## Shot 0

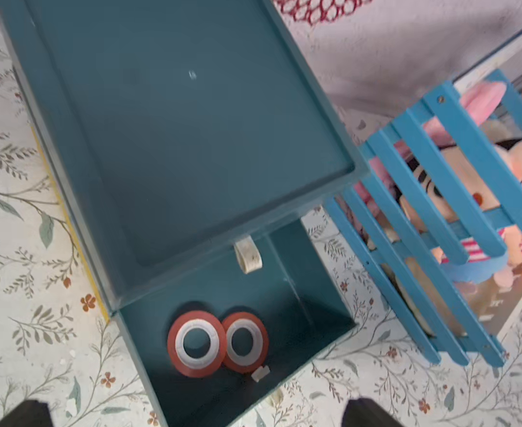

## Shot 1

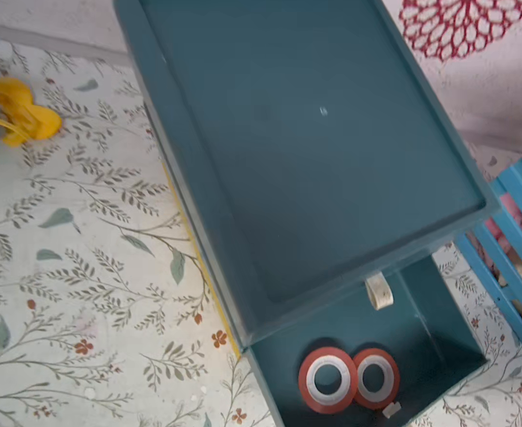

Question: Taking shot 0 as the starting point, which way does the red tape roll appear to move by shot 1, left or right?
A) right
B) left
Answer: A) right

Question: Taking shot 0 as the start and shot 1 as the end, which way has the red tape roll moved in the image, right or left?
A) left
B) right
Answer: B) right

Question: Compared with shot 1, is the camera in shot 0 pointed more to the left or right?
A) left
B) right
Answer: B) right

